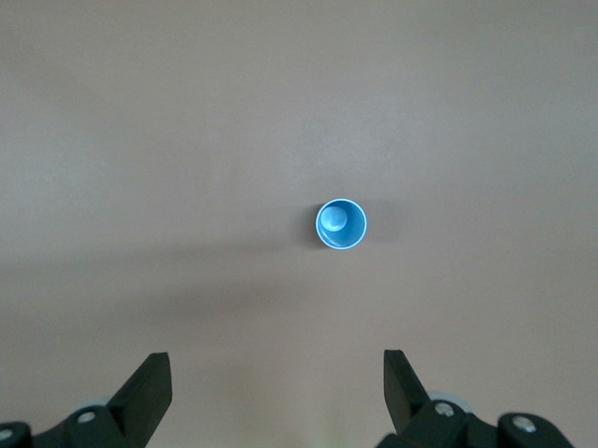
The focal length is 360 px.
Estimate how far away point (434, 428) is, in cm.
9.6
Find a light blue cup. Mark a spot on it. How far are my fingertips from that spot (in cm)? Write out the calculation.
Where the fingertips would meet: pixel (277, 356), depth ~ 16.4 cm
Light blue cup: pixel (341, 221), depth ~ 65.8 cm
Ahead = object depth - fingertip depth = 65.8 - 16.4 = 49.4 cm
Right of the fingertips ~ 8.3 cm
Down from the fingertips ~ -6.7 cm
Distance = sqrt(ahead**2 + right**2 + down**2) = sqrt(49.4**2 + 8.3**2 + (-6.7)**2) = 50.5 cm
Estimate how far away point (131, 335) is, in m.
0.681
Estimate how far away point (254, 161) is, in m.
0.648
